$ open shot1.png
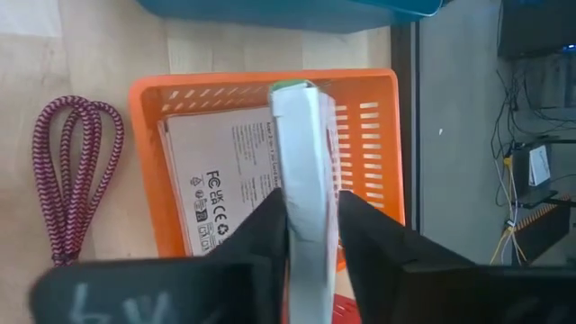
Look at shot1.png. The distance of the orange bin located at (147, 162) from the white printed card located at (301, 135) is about 3 inches.
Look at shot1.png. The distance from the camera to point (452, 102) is 76 inches.
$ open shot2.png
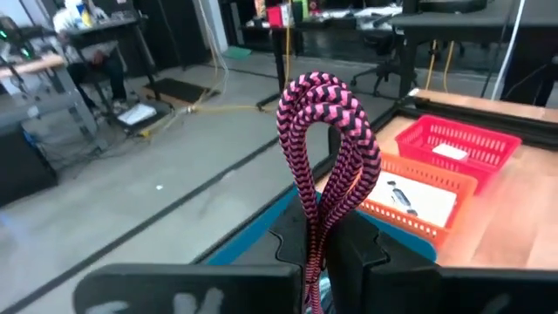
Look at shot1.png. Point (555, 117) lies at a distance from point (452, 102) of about 52 inches.
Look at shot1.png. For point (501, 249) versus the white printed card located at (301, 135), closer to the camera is the white printed card located at (301, 135).
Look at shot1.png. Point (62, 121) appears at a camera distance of 6 inches.
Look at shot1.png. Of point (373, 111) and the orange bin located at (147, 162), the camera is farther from point (373, 111).
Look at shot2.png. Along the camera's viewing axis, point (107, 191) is 83 inches out.
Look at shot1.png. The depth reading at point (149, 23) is 6 inches.
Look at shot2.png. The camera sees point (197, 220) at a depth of 68 inches.
